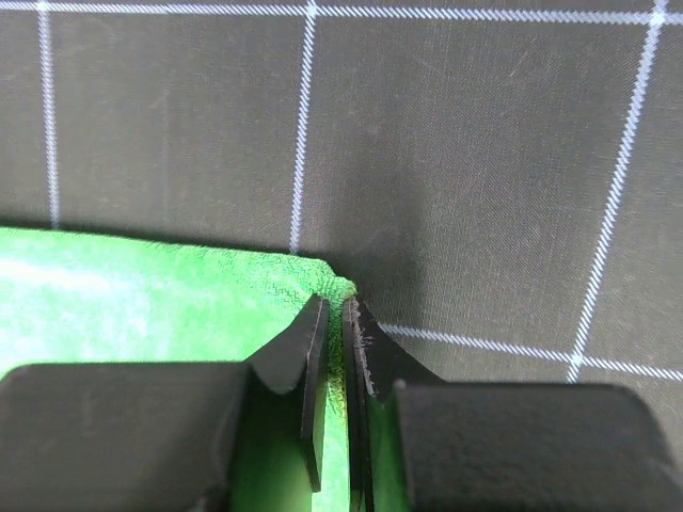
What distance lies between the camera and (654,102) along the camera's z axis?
12.4 cm

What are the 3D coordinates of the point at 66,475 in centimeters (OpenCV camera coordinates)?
(-1.9, 1.5, 2.9)

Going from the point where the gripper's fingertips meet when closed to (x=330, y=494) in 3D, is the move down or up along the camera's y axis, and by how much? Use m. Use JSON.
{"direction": "down", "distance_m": 0.078}

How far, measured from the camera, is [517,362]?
0.486 ft

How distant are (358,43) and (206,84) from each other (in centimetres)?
5.8

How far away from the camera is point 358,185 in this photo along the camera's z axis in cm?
14.8

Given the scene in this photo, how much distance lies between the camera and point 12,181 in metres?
0.180

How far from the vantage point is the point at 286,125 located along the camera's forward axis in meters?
0.149

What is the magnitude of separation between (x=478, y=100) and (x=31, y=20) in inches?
6.85

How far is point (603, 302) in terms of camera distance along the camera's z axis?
13.8cm

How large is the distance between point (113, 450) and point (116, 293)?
0.519 feet

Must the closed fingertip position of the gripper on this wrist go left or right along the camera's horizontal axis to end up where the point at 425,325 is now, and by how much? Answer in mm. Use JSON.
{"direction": "right", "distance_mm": 33}

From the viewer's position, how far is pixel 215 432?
34 millimetres

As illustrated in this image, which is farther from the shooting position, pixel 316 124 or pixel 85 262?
pixel 85 262

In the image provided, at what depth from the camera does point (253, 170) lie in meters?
0.155

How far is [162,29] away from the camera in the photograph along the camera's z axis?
6.00 inches

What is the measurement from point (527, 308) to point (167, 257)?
13.5 centimetres

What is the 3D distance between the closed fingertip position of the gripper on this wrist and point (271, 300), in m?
0.025

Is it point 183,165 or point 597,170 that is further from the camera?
point 183,165

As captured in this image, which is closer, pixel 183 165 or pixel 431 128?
pixel 431 128

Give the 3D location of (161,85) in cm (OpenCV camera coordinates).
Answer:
(-6.9, -6.4, 15.7)

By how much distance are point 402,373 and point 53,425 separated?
60 mm

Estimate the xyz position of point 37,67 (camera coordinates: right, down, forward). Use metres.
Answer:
(-0.123, -0.076, 0.167)

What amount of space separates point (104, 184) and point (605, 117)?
7.27 inches

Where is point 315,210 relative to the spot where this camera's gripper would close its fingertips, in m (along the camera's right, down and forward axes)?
(-0.007, -0.034, 0.004)
